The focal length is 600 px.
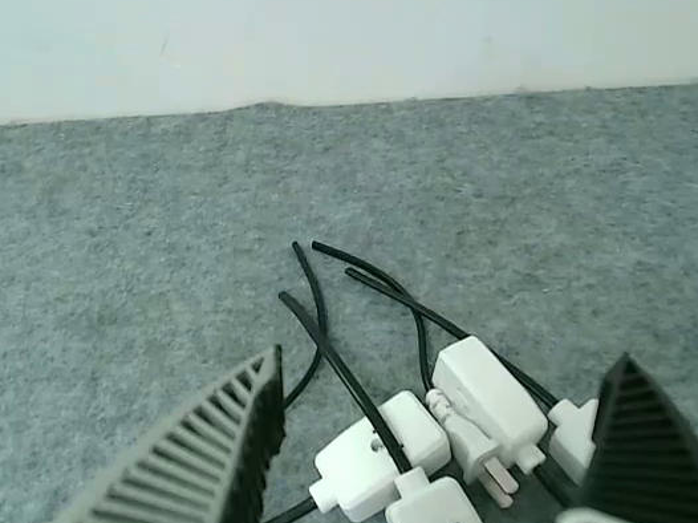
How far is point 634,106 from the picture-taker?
339 mm

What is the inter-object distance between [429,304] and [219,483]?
19.8 cm

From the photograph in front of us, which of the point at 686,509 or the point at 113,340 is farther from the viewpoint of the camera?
the point at 113,340

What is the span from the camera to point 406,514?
0.647 feet

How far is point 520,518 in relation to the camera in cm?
21.9

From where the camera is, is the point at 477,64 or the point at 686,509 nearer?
the point at 686,509

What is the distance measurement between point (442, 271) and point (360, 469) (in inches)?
4.26

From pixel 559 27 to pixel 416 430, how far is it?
28.0cm

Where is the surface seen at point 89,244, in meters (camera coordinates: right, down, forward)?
(-0.137, -0.009, 0.316)

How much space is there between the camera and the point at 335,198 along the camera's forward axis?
1.052 ft

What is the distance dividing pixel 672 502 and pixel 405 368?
179 mm

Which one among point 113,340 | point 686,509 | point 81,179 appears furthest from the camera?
point 81,179

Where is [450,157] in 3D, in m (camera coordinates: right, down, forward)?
(0.056, -0.058, 0.331)

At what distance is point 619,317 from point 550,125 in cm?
12.6

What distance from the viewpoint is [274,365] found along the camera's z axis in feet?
0.377

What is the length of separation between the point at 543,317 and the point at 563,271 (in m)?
0.028

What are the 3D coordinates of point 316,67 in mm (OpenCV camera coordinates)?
(-21, -128, 394)

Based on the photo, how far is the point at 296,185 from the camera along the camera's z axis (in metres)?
0.329

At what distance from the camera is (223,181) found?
33.6cm

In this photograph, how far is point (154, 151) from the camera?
35.7 cm

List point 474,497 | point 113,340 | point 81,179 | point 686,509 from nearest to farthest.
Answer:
point 686,509, point 474,497, point 113,340, point 81,179

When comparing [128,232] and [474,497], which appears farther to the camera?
[128,232]

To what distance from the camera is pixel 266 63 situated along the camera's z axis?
15.50 inches
